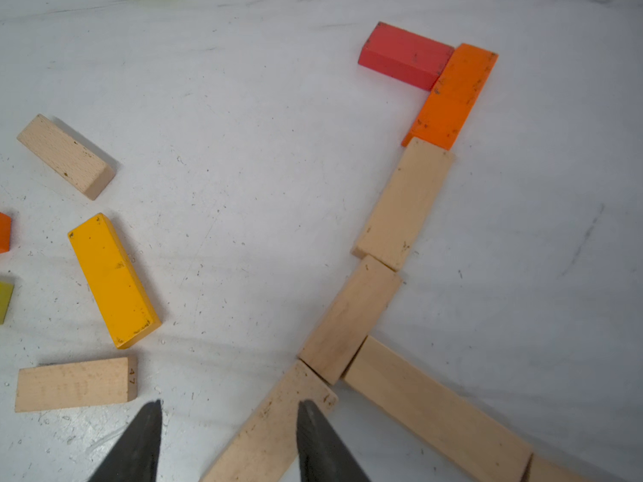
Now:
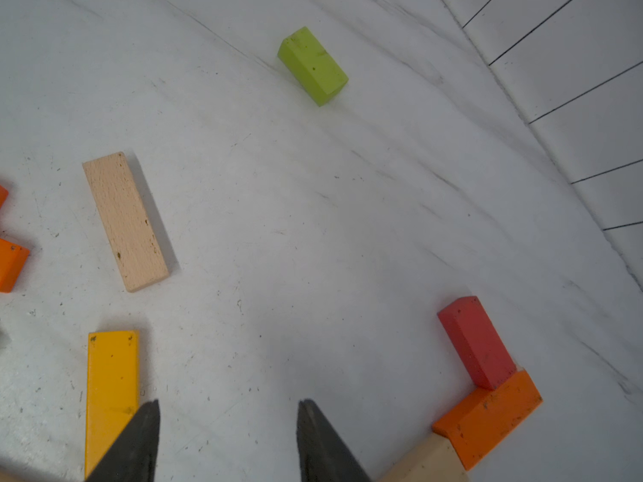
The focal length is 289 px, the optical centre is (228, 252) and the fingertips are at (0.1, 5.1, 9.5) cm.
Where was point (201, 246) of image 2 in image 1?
[130, 141]
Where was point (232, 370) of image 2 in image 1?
[197, 206]
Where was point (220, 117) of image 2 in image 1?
[104, 54]
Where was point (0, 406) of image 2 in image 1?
[34, 325]
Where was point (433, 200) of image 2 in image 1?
out of view
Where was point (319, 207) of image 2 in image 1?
[210, 59]
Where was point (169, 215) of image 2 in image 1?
[96, 136]
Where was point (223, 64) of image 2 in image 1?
[90, 22]
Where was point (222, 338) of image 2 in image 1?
[177, 189]
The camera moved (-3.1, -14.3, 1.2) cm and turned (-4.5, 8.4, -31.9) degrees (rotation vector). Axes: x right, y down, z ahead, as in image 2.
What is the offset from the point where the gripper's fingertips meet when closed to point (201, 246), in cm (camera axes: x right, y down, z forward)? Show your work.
Same point in image 1: (130, 141)
Lens distortion: small
Without the rotation = (130, 141) rotated by (4.5, -8.4, 31.9) degrees = (166, 59)
Disparity in y = 59 - 246 = -187 px
Pixels from centre = 59 - 252 = -193 px
Depth = (focal length · move down - pixels from centre · move ahead) / disparity = (289 · (-14.3) - (-193) · 1.2) / (-187) = (-4132.7 - (-231.6)) / (-187) = -3901.1 / (-187) = 20.9 cm
Right of the camera = (x - centre x) · depth / focal length = (201 - 228) · 20.9 / 289 = -2.0 cm
Down from the camera = (y - centre y) · depth / focal length = (246 - 252) · 20.9 / 289 = -0.4 cm
Offset = (right, down, depth) - fingertips = (-2.0, -0.4, 20.9) - (0.1, 5.1, 9.5) = (-2.1, -5.5, 11.4) cm
Is that point where the fingertips would close? no
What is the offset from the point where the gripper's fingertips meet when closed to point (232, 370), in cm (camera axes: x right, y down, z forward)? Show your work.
Same point in image 1: (197, 206)
Lens distortion: small
Without the rotation = (197, 206) rotated by (4.5, -8.4, 31.9) degrees = (191, 161)
Disparity in y = 161 - 370 = -209 px
Pixels from centre = 161 - 252 = -91 px
Depth = (focal length · move down - pixels from centre · move ahead) / disparity = (289 · (-14.3) - (-91) · 1.2) / (-209) = (-4132.7 - (-109.2)) / (-209) = -4023.5 / (-209) = 19.3 cm
Right of the camera ≈ 0.3 cm
Down from the camera ≈ 7.3 cm
Offset = (right, down, depth) - fingertips = (0.3, 7.3, 19.3) - (0.1, 5.1, 9.5) = (0.2, 2.2, 9.8) cm
Is that point where the fingertips would close? no
